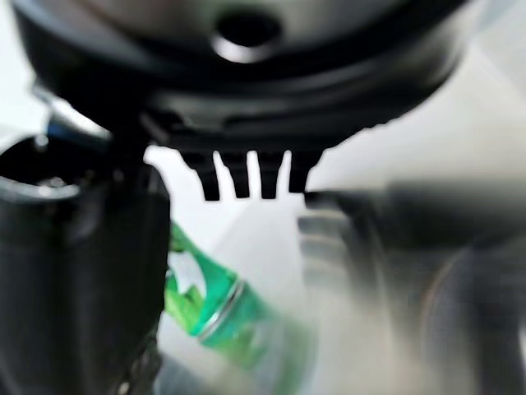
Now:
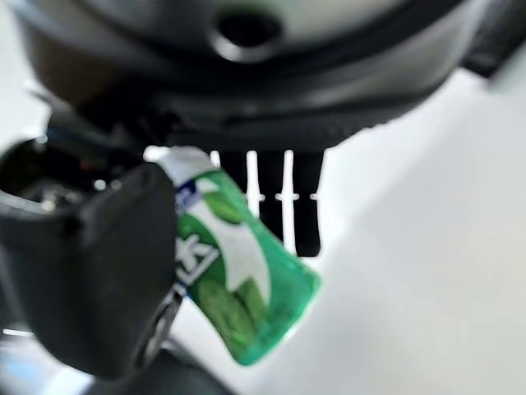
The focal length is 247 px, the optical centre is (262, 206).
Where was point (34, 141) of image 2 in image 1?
on the gripper
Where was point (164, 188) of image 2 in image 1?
on the gripper
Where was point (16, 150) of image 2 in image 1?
on the gripper
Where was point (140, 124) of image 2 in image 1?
on the gripper
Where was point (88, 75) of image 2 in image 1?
on the gripper
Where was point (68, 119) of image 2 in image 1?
on the gripper
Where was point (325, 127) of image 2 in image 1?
on the gripper
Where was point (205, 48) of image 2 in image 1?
on the gripper
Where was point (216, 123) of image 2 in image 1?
on the gripper
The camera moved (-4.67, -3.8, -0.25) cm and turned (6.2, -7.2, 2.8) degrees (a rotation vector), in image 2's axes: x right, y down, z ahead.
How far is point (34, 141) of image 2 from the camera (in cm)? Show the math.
Same point in image 1: it moves with the camera, so can't triangulate
Estimated depth ≈ 6.9 cm
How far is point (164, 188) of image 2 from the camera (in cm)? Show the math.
Same point in image 1: it moves with the camera, so can't triangulate
Estimated depth ≈ 7.1 cm
